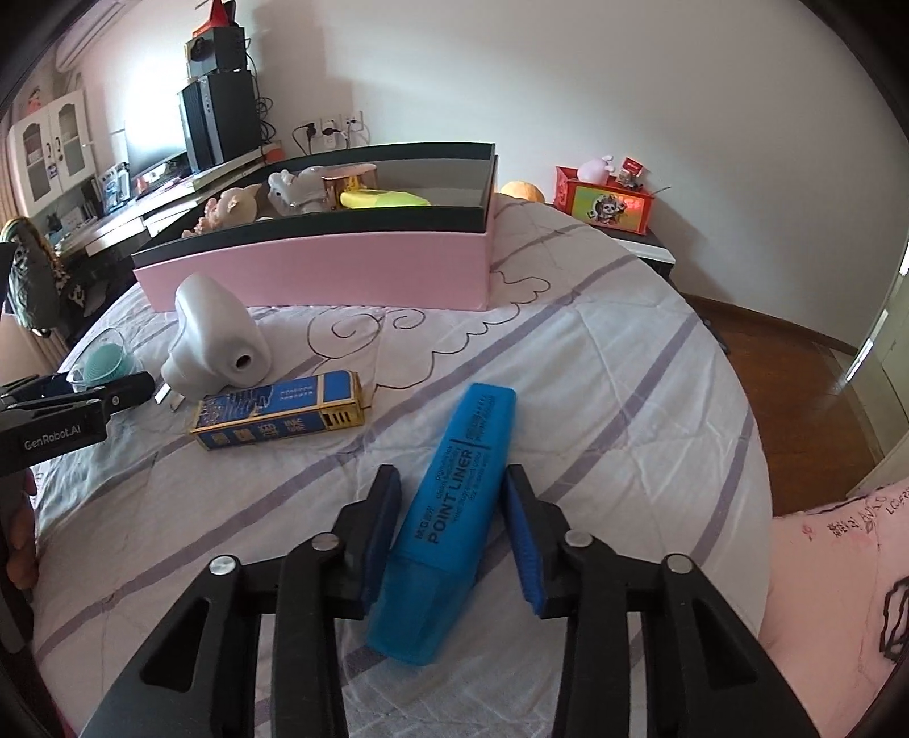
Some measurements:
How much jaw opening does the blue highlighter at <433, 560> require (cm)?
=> 2.5 cm.
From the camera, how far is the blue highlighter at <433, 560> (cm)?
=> 8.9 cm.
